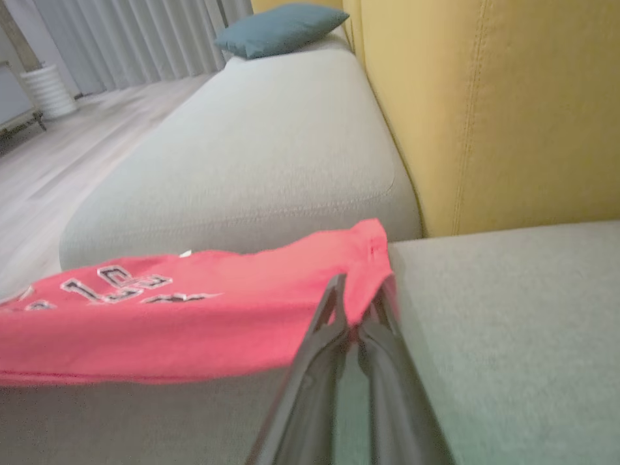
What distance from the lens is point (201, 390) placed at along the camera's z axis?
0.201 meters

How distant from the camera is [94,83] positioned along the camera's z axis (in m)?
3.504

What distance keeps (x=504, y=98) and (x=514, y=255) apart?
15.3 centimetres

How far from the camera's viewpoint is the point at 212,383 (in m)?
0.203

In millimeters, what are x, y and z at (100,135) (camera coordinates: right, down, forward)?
(-1324, -611, 2236)

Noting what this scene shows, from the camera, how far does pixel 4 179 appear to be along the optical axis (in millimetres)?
1904

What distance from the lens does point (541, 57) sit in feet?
0.870

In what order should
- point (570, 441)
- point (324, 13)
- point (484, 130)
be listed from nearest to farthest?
point (570, 441)
point (484, 130)
point (324, 13)

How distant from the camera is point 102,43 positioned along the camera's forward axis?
3295 millimetres

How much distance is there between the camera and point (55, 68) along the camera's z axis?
2828mm

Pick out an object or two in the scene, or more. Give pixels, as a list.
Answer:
- red fabric (193,324)

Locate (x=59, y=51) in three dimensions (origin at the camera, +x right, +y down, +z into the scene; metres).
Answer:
(-2.346, -1.696, 3.342)

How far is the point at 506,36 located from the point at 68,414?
1.419ft

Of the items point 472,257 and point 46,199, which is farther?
point 46,199

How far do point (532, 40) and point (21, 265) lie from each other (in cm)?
145.3

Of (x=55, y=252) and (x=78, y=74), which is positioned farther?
(x=78, y=74)

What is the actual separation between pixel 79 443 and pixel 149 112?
2.672 meters

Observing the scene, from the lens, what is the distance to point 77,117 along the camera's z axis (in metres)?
2.794
